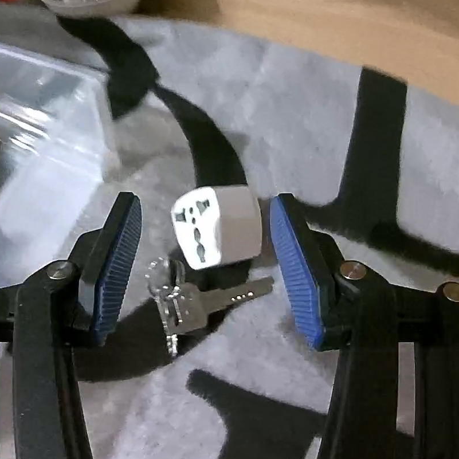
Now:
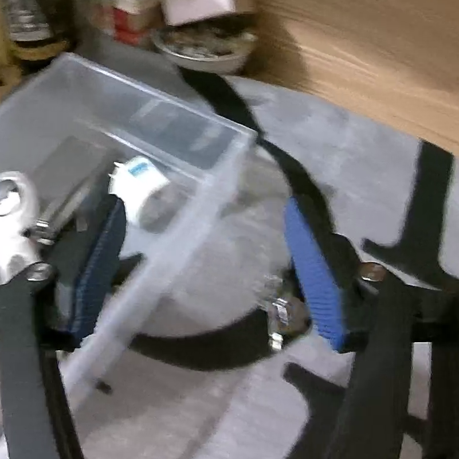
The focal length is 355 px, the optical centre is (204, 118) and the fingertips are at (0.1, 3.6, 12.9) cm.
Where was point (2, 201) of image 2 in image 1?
out of view
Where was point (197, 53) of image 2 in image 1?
out of view
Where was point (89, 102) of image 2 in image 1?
out of view
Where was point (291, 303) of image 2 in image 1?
[187, 293]
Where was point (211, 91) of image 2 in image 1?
[99, 38]
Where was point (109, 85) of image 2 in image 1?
out of view
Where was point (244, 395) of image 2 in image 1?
[143, 410]
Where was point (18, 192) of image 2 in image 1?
out of view
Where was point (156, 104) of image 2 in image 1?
[24, 65]
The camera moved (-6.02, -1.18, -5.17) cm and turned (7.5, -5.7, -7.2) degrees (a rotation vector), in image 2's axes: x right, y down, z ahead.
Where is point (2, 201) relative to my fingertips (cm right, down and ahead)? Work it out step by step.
Match in image 1: out of view, so can't triangulate
Depth ~ 20.9 cm
Right of the camera ~ -13.7 cm
Down from the camera ~ 5.7 cm
Offset = (right, down, depth) - fingertips = (-13.7, 5.7, 20.9) - (0.1, 3.6, 12.9) = (-13.8, 2.1, 8.0) cm
Between the fingers? no
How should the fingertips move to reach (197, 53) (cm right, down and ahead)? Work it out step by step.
Match in image 1: out of view, so can't triangulate
Depth ~ 34.4 cm
Right of the camera = (x - centre x) * depth / focal length = (197 - 204) * 34.4 / 355 = -0.7 cm
Down from the camera = (y - centre y) * depth / focal length = (53 - 118) * 34.4 / 355 = -6.3 cm
Offset = (right, down, depth) - fingertips = (-0.7, -6.3, 34.4) - (0.1, 3.6, 12.9) = (-0.8, -9.9, 21.5) cm
Between the fingers? no
